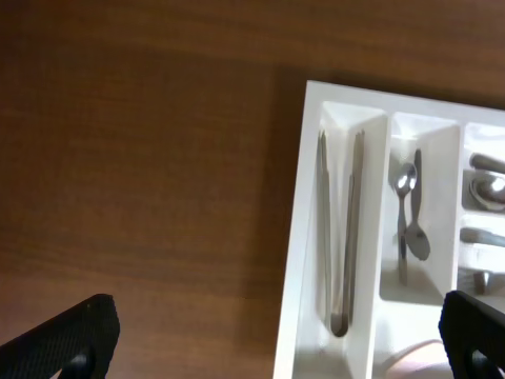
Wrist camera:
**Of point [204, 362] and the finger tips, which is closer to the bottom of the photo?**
point [204, 362]

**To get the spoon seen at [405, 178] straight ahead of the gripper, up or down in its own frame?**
down

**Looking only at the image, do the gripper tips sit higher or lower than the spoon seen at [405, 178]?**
lower

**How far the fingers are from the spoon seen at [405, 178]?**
13.6 inches

